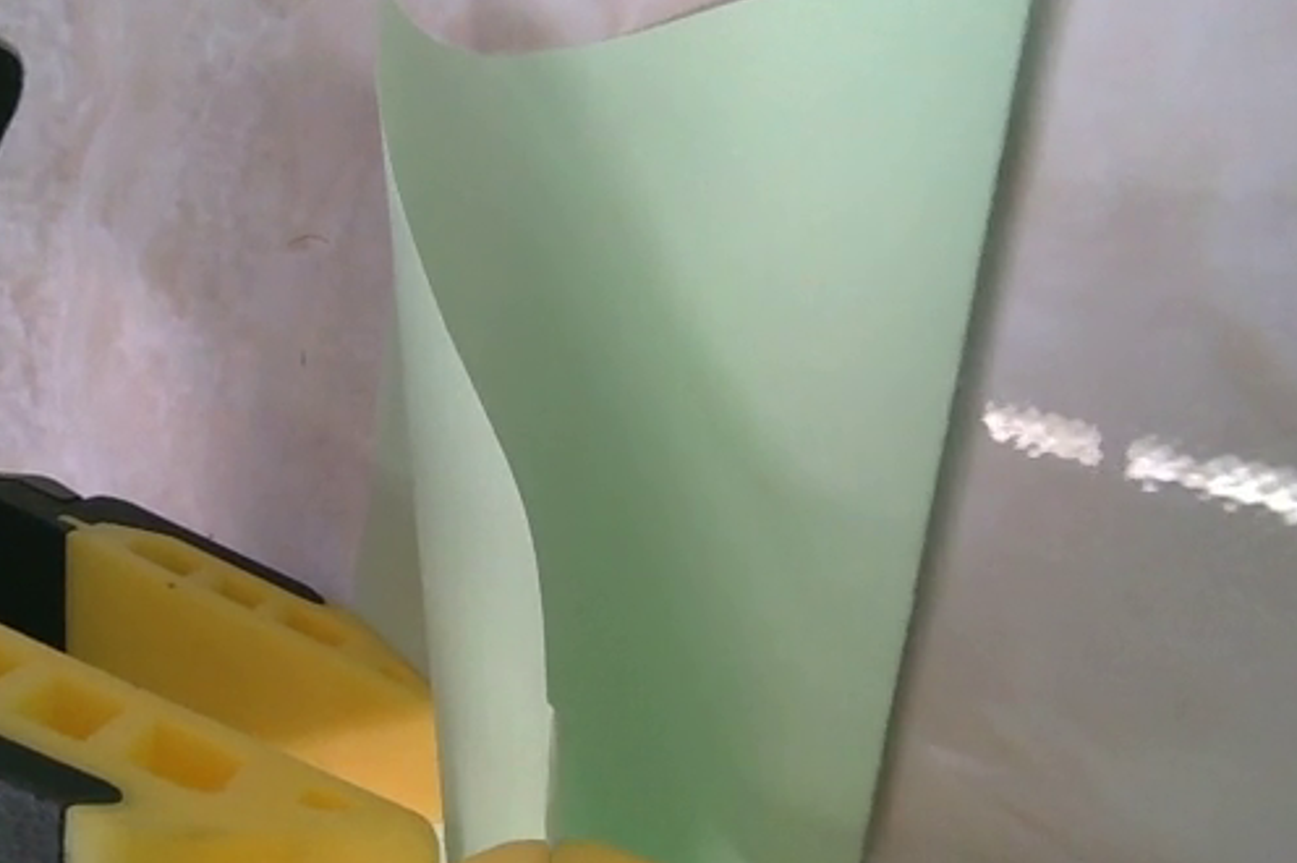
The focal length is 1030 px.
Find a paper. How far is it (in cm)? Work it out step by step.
Pixel: (686, 244)
Opposite edges: (549, 826), (706, 15)
Apparent size = √((706 − 549)² + (826 − 15)²) = 826 px
Actual size ≈ 9.1 cm
Depth = focal length × actual size ÷ apparent size = 1030 × 9.1 ÷ 826 = 11.3 cm
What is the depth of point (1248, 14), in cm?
7.2
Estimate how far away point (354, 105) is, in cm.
16.4
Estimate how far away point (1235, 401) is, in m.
0.07
